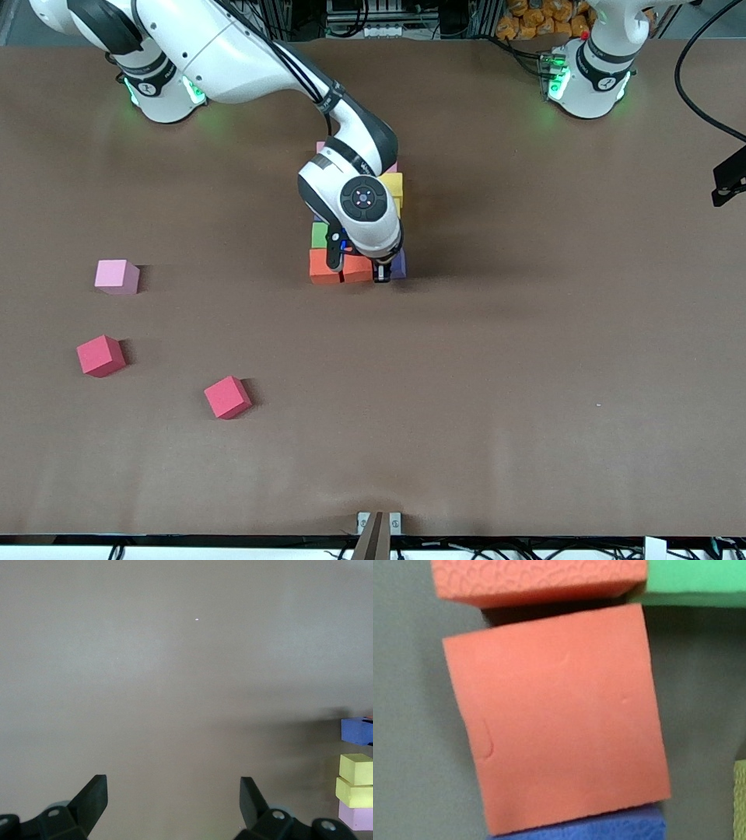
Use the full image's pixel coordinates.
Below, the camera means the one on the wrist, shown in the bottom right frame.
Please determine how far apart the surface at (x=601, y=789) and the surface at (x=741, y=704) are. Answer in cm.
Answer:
9.6 centimetres
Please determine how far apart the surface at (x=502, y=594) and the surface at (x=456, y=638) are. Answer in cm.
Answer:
1.8 centimetres
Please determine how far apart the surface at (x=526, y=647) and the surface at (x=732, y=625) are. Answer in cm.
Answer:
10.6 centimetres
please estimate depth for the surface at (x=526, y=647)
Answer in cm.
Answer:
12.3 centimetres
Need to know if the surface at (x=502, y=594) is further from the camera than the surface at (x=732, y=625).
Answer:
nope
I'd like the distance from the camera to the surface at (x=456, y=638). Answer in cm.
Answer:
12.2 centimetres
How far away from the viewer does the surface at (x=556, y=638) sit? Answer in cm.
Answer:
12.2 centimetres
